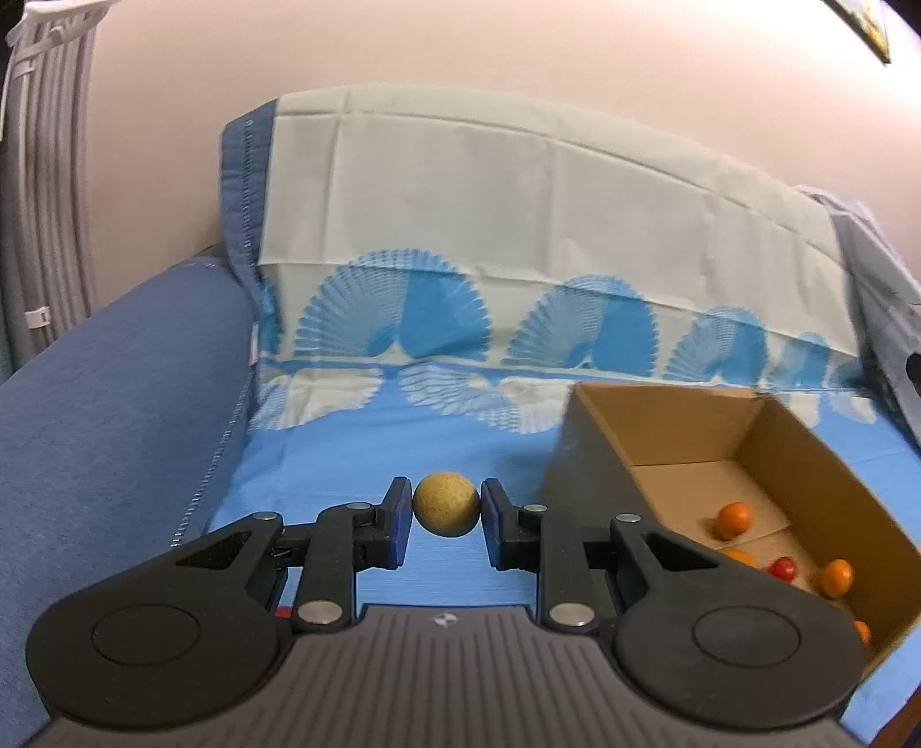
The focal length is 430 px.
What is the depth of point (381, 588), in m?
0.321
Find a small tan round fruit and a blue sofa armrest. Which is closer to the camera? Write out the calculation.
Small tan round fruit: pixel (446, 499), depth ≈ 13.7 cm
Blue sofa armrest: pixel (122, 430), depth ≈ 24.2 cm
Depths: 13.7 < 24.2
Answer: small tan round fruit
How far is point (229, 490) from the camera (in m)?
0.396
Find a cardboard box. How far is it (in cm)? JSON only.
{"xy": [676, 453], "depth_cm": 44.6}
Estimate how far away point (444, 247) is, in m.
0.567
